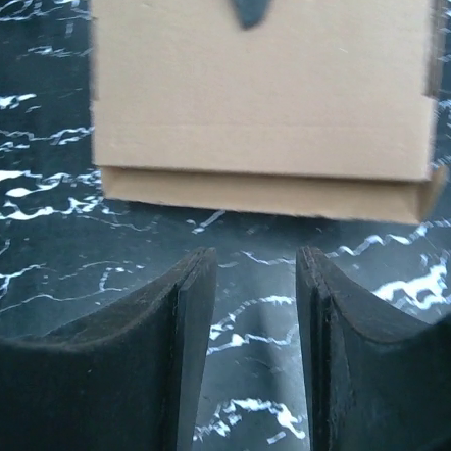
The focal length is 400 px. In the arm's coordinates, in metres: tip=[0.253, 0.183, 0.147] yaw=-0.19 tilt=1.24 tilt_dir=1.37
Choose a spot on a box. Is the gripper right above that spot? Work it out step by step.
Box: pixel (300, 114)
Going straight down, the gripper lands at: (251, 303)
Error right in the picture ~ 0.024 m
Error up in the picture ~ 0.086 m
Picture right, in the arm's axes = (cos(yaw), sin(yaw)) = (cos(-0.19), sin(-0.19)) = (0.982, -0.189)
Picture up, in the arm's axes = (-sin(yaw), cos(yaw)) = (0.189, 0.982)
Move = error right * picture right + error up * picture up = 0.024 * (0.982, -0.189) + 0.086 * (0.189, 0.982) = (0.040, 0.080) m
Target = tip + move = (0.253, 0.183) + (0.040, 0.080) = (0.293, 0.263) m
Distance to move = sqrt(0.040**2 + 0.080**2) = 0.089 m
Lined up (within 0.02 m)? 0.089 >= 0.02, so no
